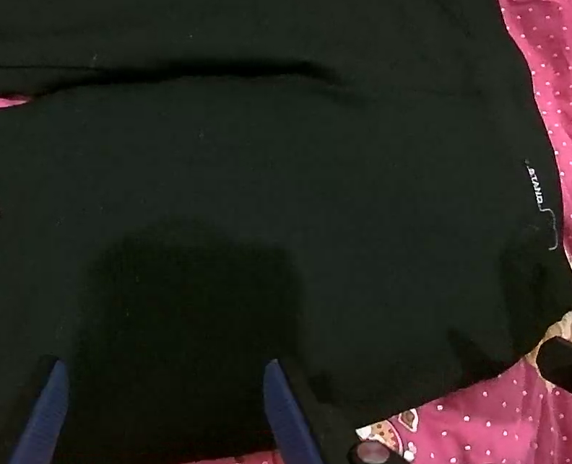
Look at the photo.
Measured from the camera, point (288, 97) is 24.2 centimetres away.
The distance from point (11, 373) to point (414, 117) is 27.7 centimetres.
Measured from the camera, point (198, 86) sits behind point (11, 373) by 6.5 centimetres.
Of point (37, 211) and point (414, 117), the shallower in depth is point (37, 211).
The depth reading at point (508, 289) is 28.5 centimetres.
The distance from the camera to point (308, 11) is 26.9 centimetres.
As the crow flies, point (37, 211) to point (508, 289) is 29.7 centimetres.
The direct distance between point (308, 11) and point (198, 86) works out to 10.5 centimetres.
